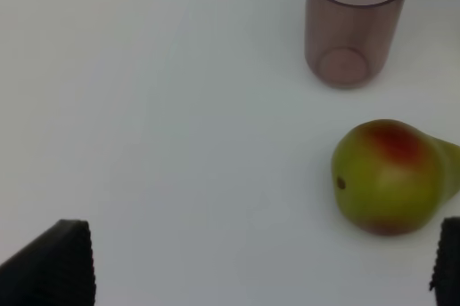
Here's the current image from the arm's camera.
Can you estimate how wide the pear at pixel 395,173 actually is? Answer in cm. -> 6.3 cm
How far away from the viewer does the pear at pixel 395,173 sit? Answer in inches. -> 10.9 in
